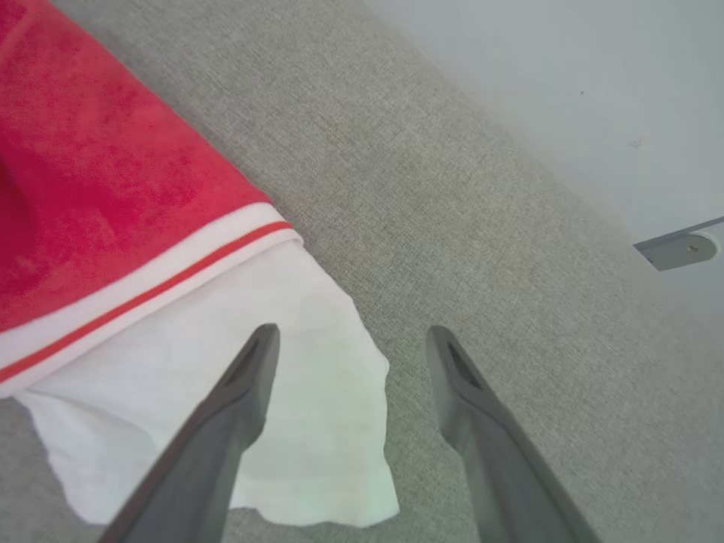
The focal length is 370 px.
**The spot at pixel (x=281, y=513) — depth (metres)?**
Approximately 0.134m.

**Is the spot at pixel (x=176, y=343) at less than 0.1m from the camera? Write 1 for yes and 0 for no.**
0

**i need the depth for the spot at pixel (x=256, y=360)
I need it in metres.**
Approximately 0.090m.

**Guess how far the spot at pixel (x=566, y=280) is from the lens. I need it in metres.**
Approximately 0.205m.

**Is the spot at pixel (x=216, y=196) further back in the scene than the spot at pixel (x=291, y=98)? Write 1 for yes and 0 for no.**
0

**what is distance of the spot at pixel (x=164, y=349) to the camera
I need it in metres.**
Approximately 0.127m.

**How much distance lies between the spot at pixel (x=256, y=360) and the spot at pixel (x=566, y=280), point to point (metres)?**
Approximately 0.179m.

**Estimate how far the spot at pixel (x=164, y=349) lies from the spot at pixel (x=176, y=343) in the physical scene. I need it in metres.**
Approximately 0.004m.

